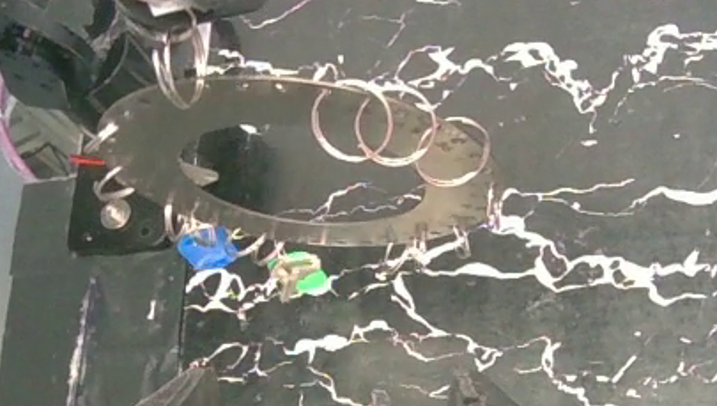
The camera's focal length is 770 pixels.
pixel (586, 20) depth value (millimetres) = 449
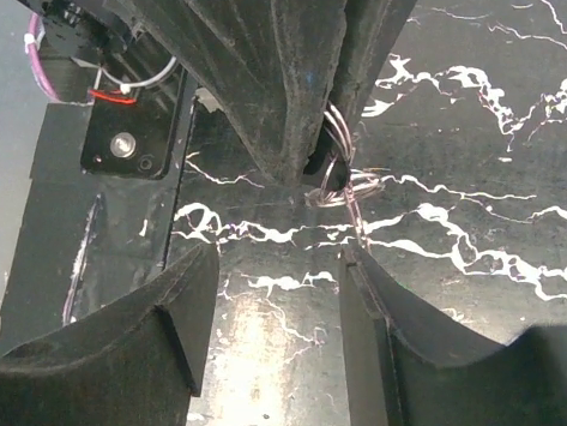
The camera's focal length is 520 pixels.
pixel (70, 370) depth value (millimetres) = 59
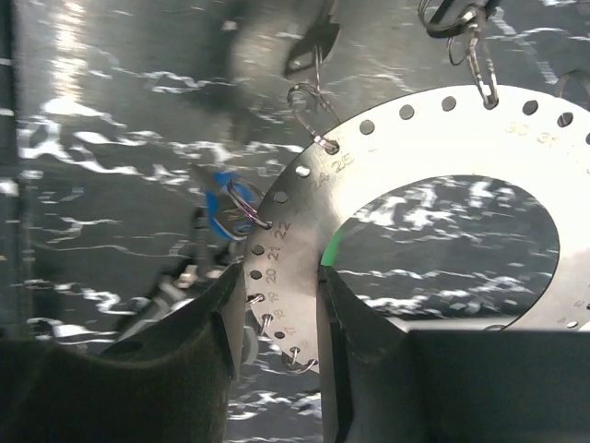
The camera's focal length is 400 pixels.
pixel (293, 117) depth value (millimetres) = 249
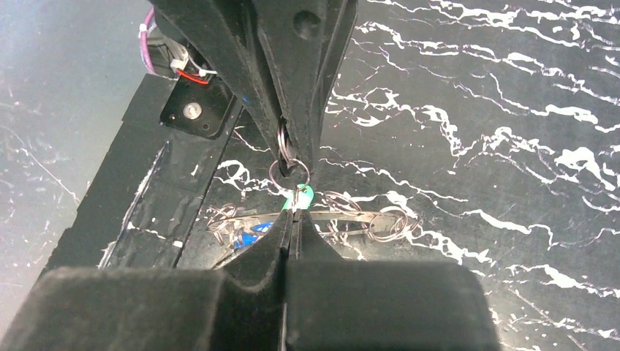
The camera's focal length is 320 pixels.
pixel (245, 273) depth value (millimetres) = 75
